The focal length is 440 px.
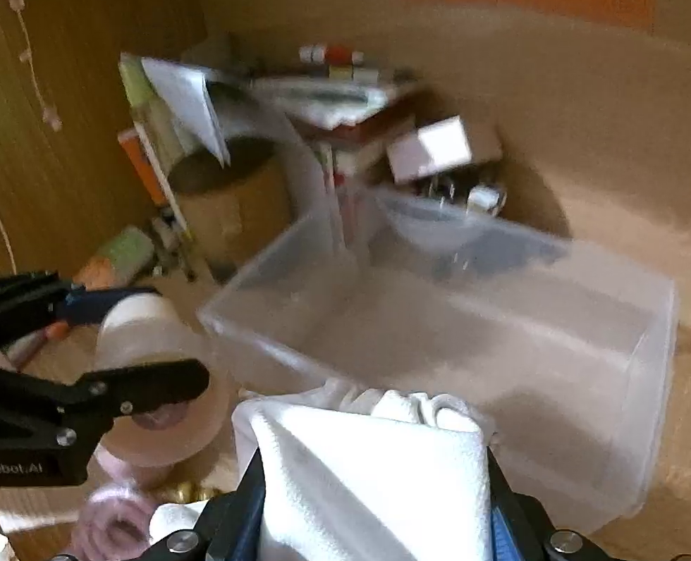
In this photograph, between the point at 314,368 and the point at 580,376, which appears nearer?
the point at 314,368

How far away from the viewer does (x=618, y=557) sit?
0.169 metres

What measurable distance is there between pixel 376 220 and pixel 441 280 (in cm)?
7.0

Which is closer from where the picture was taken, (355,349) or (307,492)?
(307,492)

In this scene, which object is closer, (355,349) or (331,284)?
(355,349)

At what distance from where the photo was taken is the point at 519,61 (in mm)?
299

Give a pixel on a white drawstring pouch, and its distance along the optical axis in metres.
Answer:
(378, 524), 0.082 metres

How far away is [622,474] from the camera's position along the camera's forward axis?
163 mm

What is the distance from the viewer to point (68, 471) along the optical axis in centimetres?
10.7

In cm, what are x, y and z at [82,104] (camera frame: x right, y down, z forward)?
(-27.0, -19.3, 36.7)

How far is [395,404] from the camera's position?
0.120 meters

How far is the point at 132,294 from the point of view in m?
0.207

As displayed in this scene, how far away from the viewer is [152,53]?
41.4 cm

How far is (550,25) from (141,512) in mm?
435

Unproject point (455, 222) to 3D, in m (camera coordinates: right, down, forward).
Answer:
(0.077, -0.042, 0.300)

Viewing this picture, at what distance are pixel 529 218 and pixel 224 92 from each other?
28.9cm

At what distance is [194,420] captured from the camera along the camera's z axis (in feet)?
0.581

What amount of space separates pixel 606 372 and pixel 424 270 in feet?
0.542
